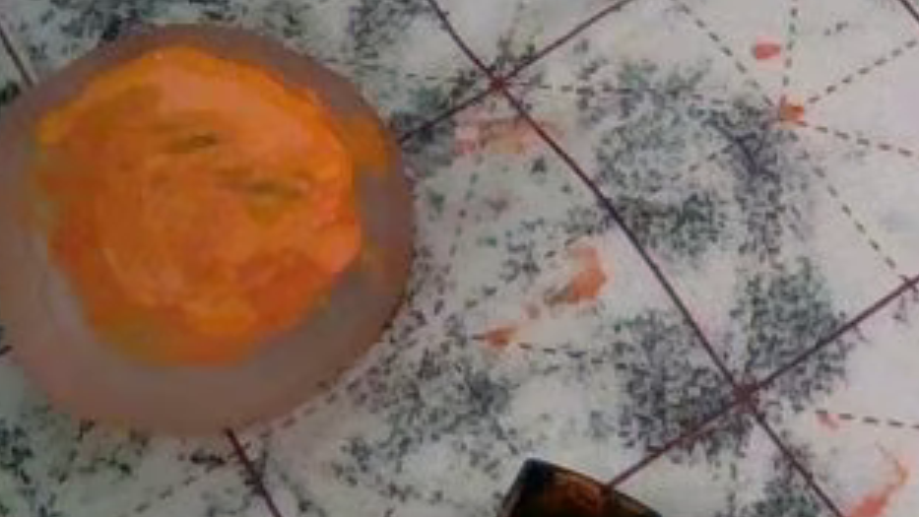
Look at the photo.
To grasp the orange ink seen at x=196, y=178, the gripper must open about 6.9 cm.
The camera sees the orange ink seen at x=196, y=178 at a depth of 26.4 cm.
